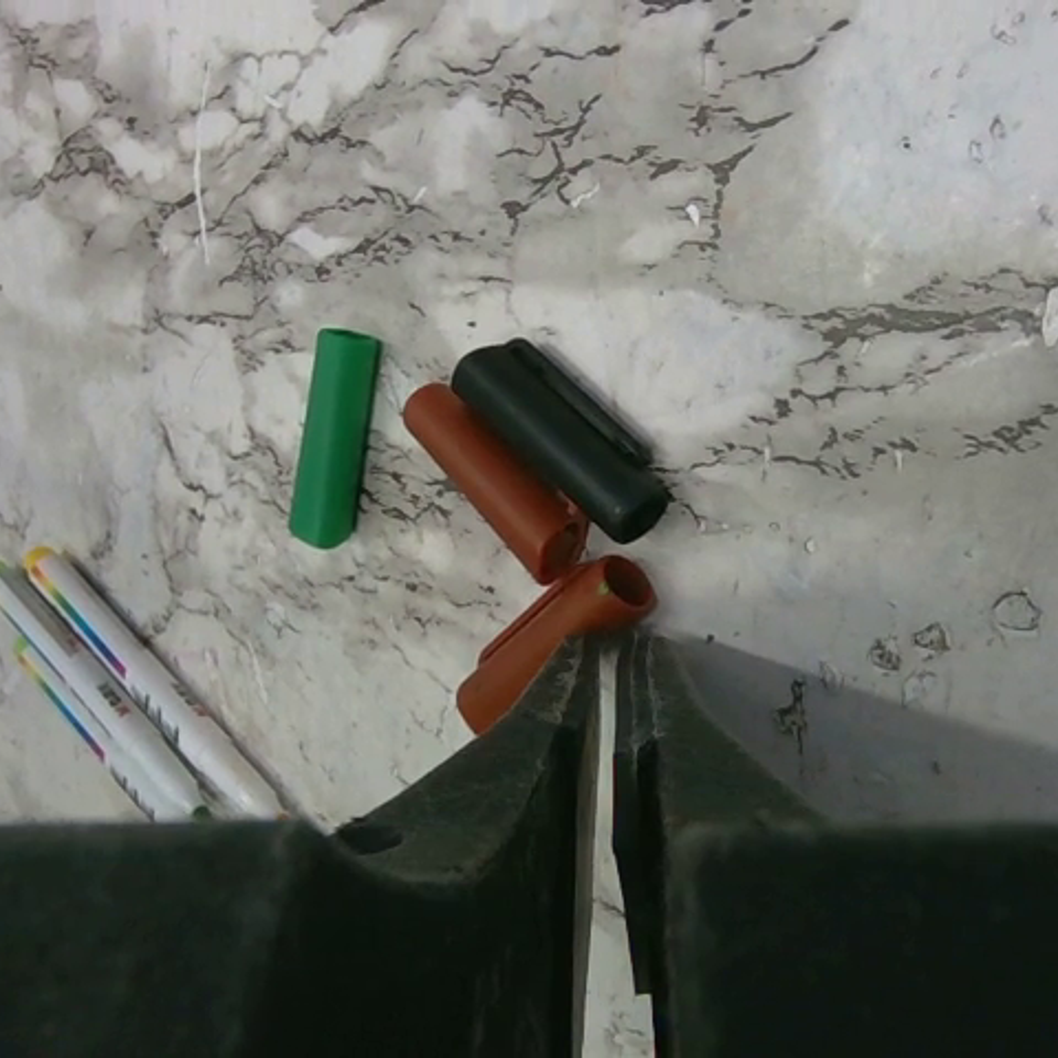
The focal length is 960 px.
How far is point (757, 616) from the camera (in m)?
0.14
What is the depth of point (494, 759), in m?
0.09
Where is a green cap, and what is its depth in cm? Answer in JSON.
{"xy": [325, 505], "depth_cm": 18.8}
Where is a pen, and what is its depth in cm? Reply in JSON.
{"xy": [188, 726], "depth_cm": 23.1}
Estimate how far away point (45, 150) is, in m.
0.26
